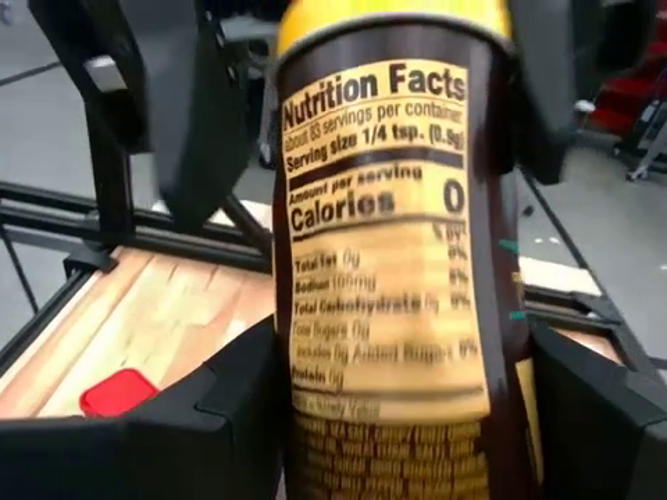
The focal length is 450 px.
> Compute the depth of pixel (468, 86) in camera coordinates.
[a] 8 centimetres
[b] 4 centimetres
a
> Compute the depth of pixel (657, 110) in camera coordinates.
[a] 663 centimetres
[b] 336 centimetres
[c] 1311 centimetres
b
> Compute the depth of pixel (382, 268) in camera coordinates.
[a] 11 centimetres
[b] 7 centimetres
b
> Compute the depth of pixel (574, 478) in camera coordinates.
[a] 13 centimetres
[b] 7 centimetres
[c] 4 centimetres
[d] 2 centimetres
b
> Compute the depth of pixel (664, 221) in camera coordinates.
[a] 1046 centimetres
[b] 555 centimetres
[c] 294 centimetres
c
